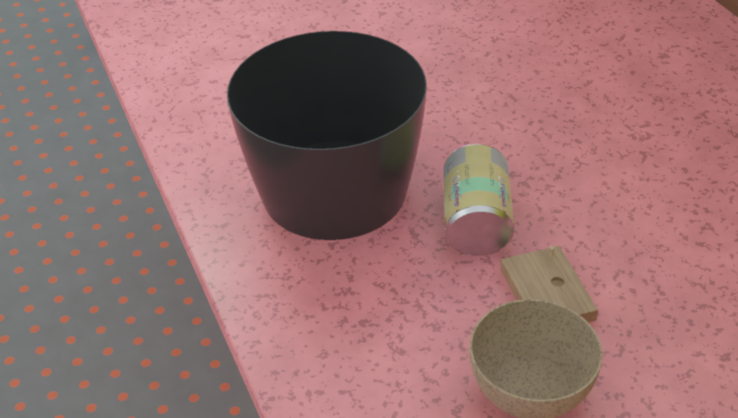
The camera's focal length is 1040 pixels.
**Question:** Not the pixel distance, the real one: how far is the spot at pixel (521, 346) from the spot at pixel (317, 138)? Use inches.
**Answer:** 16 inches

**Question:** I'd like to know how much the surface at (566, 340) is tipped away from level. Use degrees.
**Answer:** 65°

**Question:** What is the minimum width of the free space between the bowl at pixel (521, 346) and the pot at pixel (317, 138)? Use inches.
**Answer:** 8 inches

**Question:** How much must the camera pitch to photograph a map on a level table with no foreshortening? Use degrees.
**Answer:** 47°

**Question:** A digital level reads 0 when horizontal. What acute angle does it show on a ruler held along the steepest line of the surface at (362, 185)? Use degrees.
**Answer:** 82°

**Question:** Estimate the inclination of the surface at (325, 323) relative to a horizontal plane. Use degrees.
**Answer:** 0°

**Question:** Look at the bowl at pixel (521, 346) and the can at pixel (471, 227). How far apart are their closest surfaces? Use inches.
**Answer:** 5 inches

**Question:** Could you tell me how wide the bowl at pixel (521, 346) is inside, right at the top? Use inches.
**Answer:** 5 inches

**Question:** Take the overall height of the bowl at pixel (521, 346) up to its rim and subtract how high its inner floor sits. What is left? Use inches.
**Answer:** 2 inches

